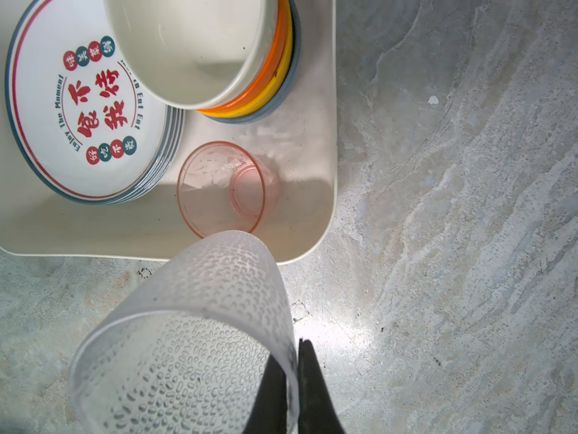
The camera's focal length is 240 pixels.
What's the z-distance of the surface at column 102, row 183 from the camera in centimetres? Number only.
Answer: 26.3
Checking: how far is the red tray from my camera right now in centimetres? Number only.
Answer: Not in this picture
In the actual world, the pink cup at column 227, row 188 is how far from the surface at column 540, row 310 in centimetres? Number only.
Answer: 31.7
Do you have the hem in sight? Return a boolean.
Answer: False
